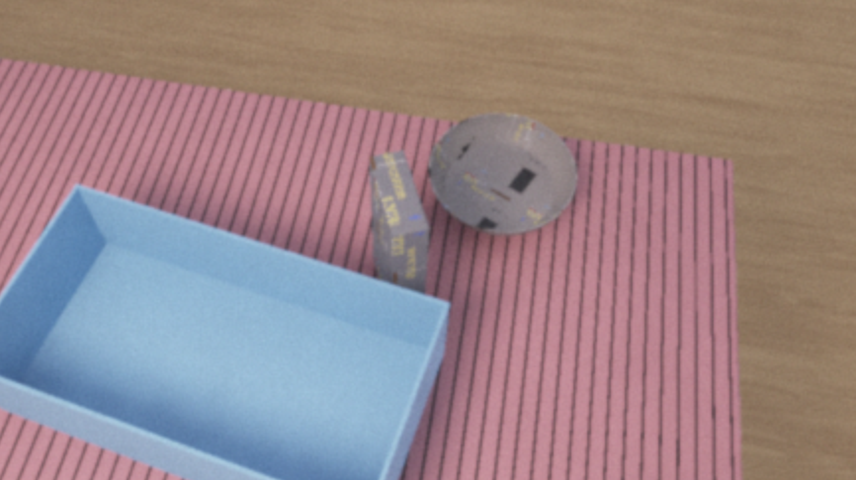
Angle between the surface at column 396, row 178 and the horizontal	0°
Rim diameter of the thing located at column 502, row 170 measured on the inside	0.101 m
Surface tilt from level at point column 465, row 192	0°
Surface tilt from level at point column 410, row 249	90°
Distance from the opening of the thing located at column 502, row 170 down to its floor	0.020 m
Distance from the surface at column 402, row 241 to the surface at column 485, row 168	0.176 m
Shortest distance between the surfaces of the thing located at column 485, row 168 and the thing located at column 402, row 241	0.037 m
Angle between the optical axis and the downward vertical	32°
